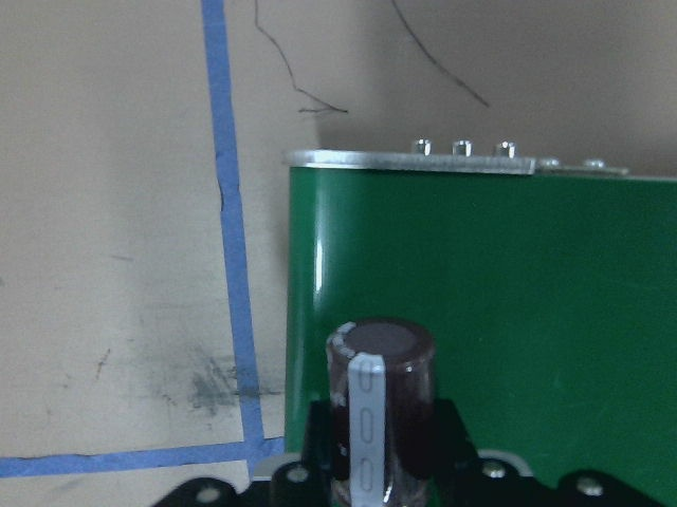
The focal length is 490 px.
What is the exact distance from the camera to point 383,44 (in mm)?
221

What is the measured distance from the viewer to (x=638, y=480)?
0.18 m

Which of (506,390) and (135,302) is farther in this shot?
(135,302)

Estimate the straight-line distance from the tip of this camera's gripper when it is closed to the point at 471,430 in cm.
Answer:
3.8

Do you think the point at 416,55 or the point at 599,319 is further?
the point at 416,55

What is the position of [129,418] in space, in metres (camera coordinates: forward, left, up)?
(0.245, 0.107, -0.084)

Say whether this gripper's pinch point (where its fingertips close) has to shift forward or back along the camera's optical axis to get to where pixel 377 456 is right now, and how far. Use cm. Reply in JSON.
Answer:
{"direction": "back", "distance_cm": 2.0}

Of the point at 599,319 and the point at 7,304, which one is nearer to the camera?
the point at 599,319

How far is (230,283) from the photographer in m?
0.24

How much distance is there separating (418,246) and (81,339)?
6.89 inches

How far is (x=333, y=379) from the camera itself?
14.3 cm

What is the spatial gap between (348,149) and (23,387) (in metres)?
0.20

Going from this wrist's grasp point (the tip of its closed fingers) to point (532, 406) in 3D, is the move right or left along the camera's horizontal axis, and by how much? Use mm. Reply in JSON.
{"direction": "right", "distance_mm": 56}

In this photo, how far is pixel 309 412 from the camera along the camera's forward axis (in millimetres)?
149

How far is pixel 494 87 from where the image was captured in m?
0.23

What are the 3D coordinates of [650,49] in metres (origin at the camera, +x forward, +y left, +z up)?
(0.225, -0.142, 0.094)

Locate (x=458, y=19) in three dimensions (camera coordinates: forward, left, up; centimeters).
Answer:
(22.1, -5.2, 10.5)

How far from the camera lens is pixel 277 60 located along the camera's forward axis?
221mm

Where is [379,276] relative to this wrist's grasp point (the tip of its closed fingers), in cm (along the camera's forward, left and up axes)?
(0.6, 0.0, 5.0)

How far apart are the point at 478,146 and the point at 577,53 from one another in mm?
61

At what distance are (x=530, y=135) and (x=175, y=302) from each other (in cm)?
18.7

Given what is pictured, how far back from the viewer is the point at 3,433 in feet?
0.80

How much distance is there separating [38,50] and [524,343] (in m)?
0.24

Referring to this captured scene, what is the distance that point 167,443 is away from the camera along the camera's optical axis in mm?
248

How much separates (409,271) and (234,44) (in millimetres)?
134
